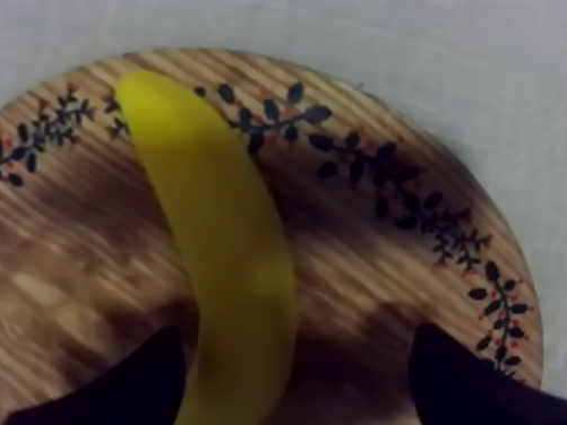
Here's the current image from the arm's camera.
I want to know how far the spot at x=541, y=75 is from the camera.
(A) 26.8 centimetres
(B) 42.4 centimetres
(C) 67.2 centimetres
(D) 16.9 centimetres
D
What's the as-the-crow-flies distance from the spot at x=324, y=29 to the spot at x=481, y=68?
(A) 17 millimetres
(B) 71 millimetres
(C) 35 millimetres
B
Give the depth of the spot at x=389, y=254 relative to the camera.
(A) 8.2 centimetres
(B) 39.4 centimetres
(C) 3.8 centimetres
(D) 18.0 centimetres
D
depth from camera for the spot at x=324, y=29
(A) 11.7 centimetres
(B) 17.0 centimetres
B
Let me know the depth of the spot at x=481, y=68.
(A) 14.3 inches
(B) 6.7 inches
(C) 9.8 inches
B
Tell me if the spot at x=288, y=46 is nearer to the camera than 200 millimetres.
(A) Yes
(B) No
A
